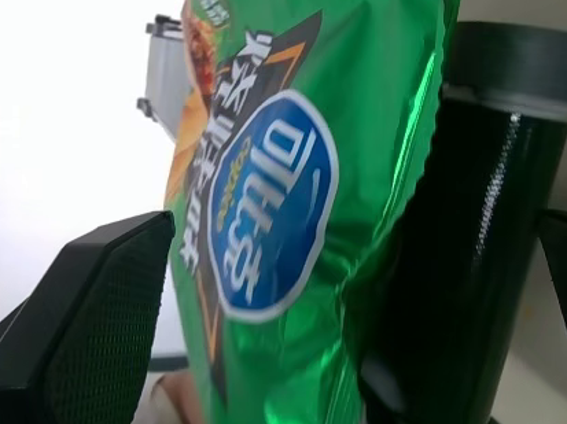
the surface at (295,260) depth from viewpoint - 101 mm
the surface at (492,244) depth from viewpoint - 112 mm
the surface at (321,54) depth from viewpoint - 99 mm
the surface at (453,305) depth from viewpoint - 117 mm
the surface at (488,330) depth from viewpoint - 119 mm
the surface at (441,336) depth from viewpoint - 120 mm
